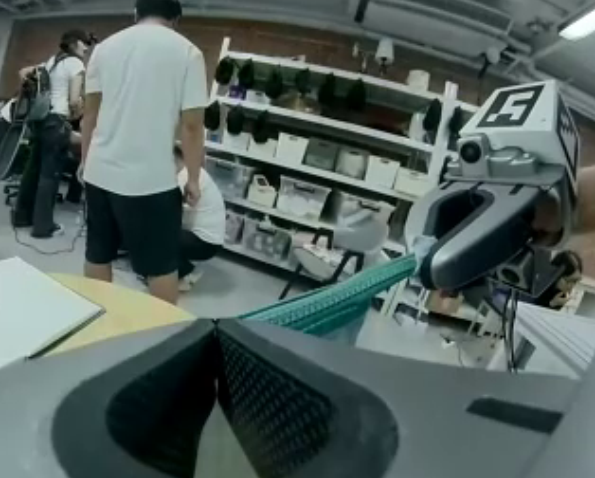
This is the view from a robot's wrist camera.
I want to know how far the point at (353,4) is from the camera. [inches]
Maybe 94.1in.
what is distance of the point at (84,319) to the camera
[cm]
Somewhere near 34.1cm.
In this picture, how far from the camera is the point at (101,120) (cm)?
Around 89.7cm.
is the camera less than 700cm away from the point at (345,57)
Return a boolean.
True
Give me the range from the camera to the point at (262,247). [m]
It's 2.661m away.
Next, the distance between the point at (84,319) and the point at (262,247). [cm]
The distance is about 232.1cm.
